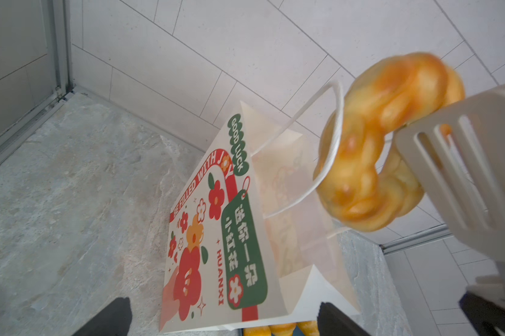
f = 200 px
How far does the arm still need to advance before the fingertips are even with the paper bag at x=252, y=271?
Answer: 6.2 centimeters.
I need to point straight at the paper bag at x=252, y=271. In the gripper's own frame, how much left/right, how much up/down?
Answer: 2.4 centimeters right, then 4.4 centimeters down.
